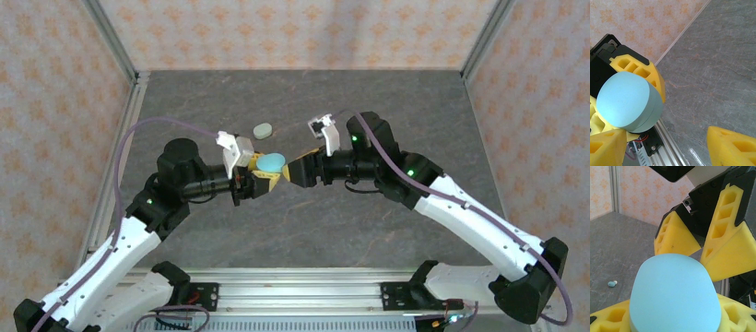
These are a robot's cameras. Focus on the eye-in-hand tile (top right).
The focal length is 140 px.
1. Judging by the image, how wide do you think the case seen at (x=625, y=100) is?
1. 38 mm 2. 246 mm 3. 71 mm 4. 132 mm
1. 38 mm
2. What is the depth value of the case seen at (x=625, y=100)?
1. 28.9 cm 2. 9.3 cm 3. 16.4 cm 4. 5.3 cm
2. 9.3 cm
